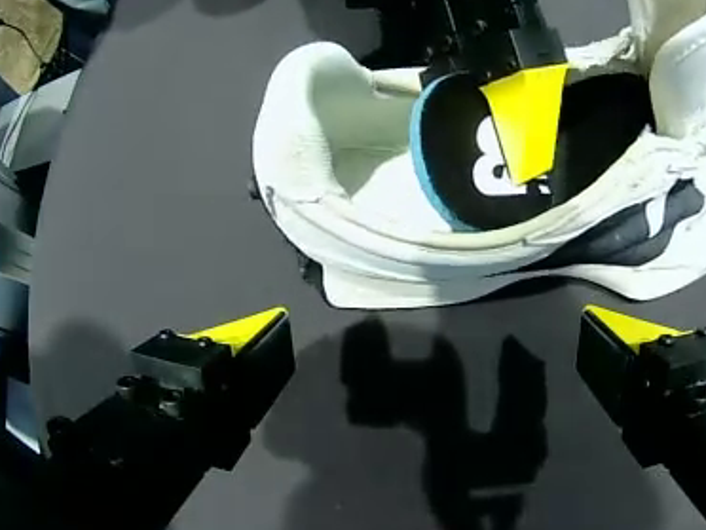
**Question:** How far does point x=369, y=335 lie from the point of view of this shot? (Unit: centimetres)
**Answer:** I'd say 20.1 cm.

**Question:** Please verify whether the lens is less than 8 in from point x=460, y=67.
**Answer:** yes

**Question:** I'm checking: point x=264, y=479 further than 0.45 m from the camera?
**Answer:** no

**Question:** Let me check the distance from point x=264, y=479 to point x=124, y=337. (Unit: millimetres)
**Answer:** Somewhere around 121 mm.

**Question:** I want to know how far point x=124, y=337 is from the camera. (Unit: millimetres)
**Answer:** Depth: 230 mm.

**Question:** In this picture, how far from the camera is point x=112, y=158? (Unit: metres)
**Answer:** Depth: 0.264 m.

